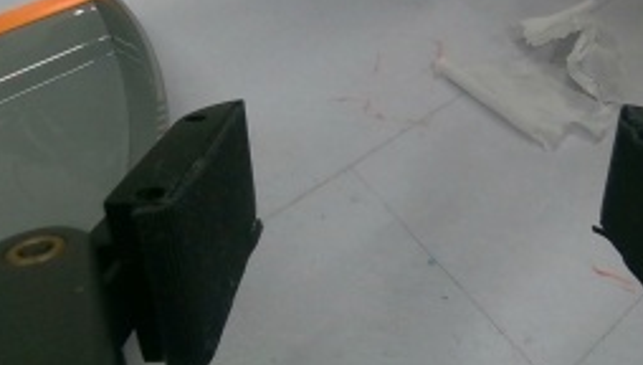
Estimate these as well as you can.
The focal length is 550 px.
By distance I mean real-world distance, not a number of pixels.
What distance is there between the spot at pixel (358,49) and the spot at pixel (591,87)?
About 9.0 centimeters apart.
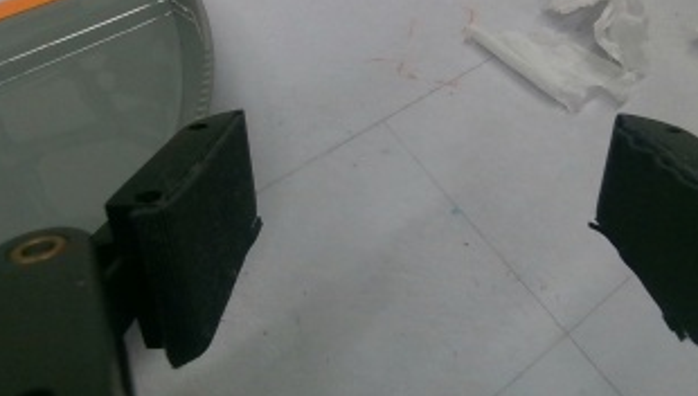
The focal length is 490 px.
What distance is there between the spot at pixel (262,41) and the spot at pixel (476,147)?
About 9.3 centimeters apart.
